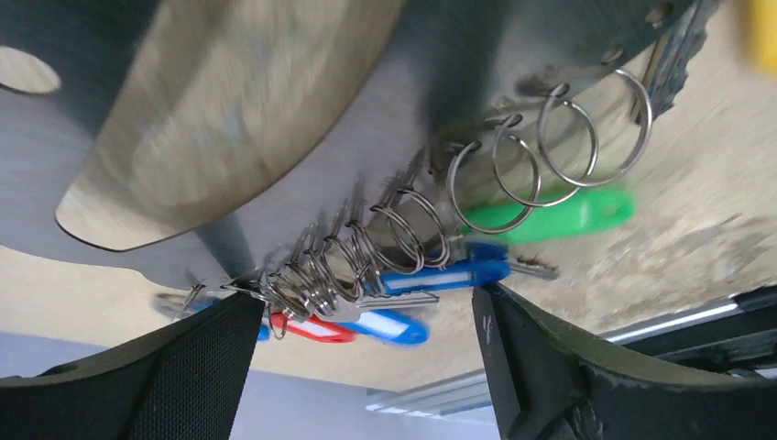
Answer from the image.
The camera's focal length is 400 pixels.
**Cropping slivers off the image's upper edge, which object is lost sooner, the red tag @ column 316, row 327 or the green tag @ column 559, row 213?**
The green tag.

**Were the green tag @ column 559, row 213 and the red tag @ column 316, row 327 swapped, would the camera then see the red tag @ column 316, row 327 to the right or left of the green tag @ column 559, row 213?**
Right.

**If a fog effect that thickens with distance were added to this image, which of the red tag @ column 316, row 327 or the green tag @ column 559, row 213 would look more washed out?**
The red tag.

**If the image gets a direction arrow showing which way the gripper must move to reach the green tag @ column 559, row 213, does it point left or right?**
Right.

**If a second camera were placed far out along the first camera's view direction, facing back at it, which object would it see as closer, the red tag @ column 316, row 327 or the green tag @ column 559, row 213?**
The red tag.

